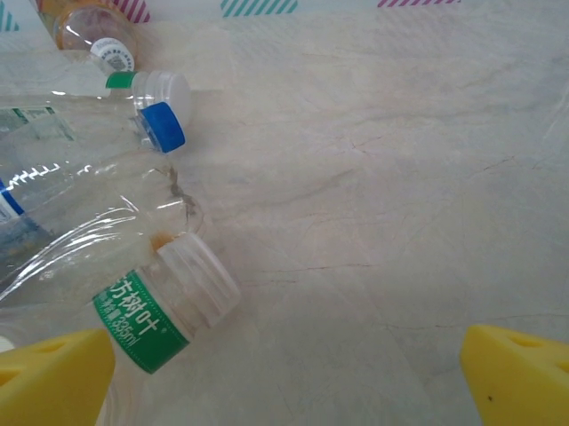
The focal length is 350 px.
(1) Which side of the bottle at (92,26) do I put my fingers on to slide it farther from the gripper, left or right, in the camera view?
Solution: right
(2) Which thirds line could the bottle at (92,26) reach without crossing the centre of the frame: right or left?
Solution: left
